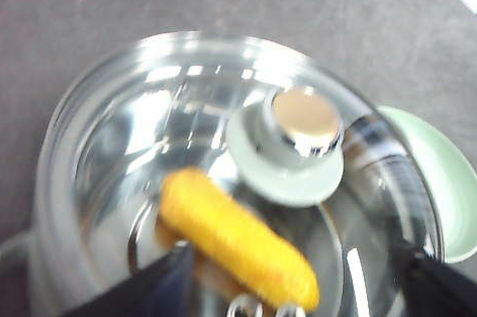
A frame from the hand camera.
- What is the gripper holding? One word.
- Nothing
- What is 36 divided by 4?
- It's 9
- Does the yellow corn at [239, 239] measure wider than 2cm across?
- Yes.
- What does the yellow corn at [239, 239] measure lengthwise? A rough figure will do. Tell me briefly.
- About 13cm.
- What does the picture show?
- It shows a close view of a shiny pot with a clear lid, a yellow ear of corn and a pale green dish beside it.
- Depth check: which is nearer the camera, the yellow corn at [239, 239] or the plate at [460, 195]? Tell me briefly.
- It looks like the yellow corn is nearer.
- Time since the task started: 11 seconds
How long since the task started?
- It has been 11 seconds since the task started.
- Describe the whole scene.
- A shiny metal pot with a clear lid and a round knob sits on a grey surface, with a yellow ear of corn in view. A pale green dish is partly visible on the right. Blurry dark gripper fingers show at the bottom edge.
